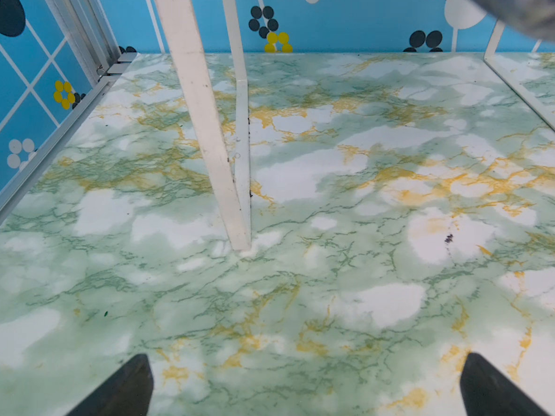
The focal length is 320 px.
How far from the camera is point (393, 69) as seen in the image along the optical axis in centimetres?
34.1

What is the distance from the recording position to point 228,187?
0.169 m

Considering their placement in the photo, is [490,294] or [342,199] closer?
[490,294]

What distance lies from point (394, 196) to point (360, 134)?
73 mm

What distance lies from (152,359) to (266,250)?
8.5 centimetres

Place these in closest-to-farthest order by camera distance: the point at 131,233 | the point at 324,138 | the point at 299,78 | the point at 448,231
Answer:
1. the point at 448,231
2. the point at 131,233
3. the point at 324,138
4. the point at 299,78

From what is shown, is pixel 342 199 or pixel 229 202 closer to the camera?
pixel 229 202

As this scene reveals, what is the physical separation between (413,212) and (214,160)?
5.77 inches

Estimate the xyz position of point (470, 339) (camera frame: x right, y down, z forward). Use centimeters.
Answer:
(10.6, 6.7, 16.7)

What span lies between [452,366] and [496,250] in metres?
0.081

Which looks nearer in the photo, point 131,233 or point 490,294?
point 490,294

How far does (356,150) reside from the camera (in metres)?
0.265

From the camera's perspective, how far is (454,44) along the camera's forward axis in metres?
0.387

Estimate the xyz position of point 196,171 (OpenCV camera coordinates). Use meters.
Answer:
(-0.065, -0.029, 0.266)

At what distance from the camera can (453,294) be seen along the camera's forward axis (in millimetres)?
182

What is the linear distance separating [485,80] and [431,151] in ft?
0.443

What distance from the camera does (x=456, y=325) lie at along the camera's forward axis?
0.565 ft

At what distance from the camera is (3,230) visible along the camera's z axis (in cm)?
24.6

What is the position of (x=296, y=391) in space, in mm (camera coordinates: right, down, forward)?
(11, 86, 163)

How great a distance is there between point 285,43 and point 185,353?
371mm

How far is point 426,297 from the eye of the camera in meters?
0.184

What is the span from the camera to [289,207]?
23.5 cm

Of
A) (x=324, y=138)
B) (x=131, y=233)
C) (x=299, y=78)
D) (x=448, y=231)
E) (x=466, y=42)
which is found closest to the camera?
(x=448, y=231)
